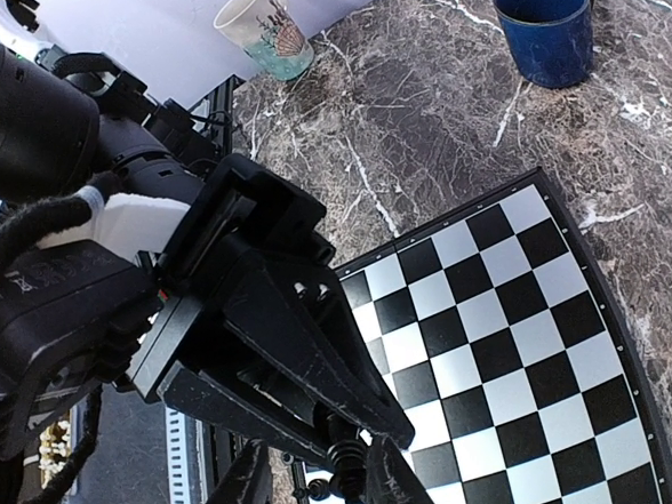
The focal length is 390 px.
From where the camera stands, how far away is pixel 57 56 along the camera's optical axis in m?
0.168

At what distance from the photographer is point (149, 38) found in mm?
578

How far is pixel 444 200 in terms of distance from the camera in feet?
1.122

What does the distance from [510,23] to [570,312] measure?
0.236 metres

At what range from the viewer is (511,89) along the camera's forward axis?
343 millimetres

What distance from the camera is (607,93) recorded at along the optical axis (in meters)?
0.286

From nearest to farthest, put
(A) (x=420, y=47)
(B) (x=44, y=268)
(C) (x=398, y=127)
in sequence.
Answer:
1. (B) (x=44, y=268)
2. (C) (x=398, y=127)
3. (A) (x=420, y=47)

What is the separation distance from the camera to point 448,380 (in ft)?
0.871

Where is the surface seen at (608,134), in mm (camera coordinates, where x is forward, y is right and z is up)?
(275, 238, 102)

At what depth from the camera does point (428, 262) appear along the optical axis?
1.019 feet

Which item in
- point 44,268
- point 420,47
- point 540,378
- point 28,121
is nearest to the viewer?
point 44,268

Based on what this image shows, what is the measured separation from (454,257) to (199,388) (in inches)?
9.20

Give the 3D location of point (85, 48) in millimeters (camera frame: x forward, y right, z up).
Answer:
(558, -463, 384)

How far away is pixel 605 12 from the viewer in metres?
0.309

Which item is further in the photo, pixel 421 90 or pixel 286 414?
pixel 421 90

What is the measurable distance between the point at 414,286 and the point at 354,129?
0.215 meters

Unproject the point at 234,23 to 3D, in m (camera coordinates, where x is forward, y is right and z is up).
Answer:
(0.443, -0.130, 0.301)

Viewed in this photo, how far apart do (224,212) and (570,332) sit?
234mm

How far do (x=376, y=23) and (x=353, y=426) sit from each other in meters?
0.547

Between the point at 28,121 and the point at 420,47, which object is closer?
the point at 28,121

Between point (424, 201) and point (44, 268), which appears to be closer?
point (44, 268)

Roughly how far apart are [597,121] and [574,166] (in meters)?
0.054

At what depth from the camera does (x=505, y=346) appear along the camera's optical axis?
25.3cm
